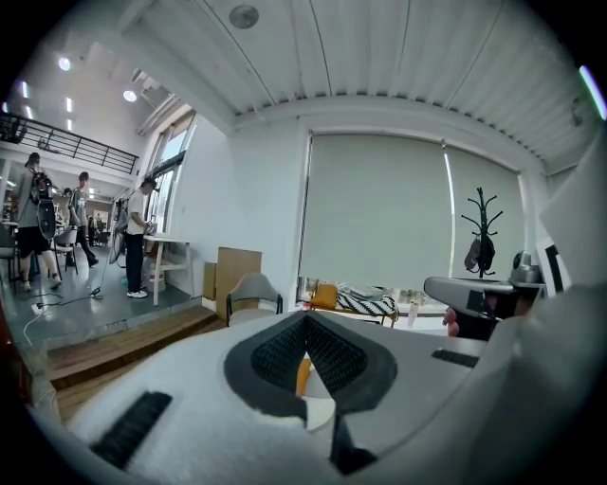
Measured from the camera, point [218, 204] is 166.2 cm away.
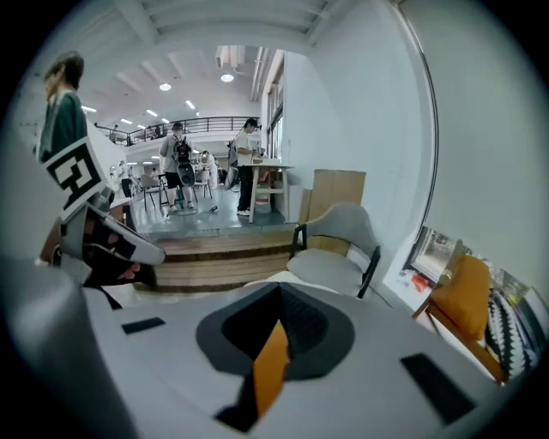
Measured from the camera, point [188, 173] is 207.5 cm away.
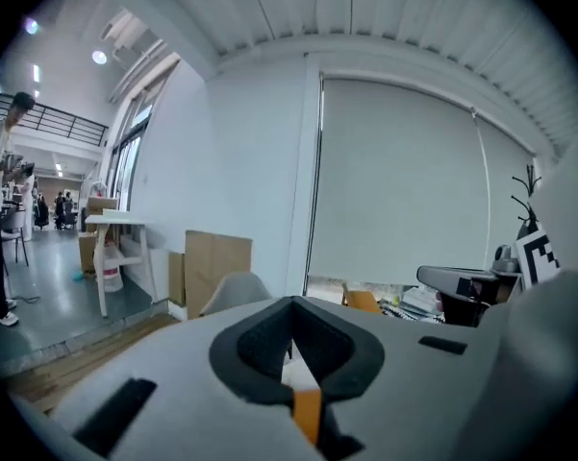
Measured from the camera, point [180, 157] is 110.7 cm away.
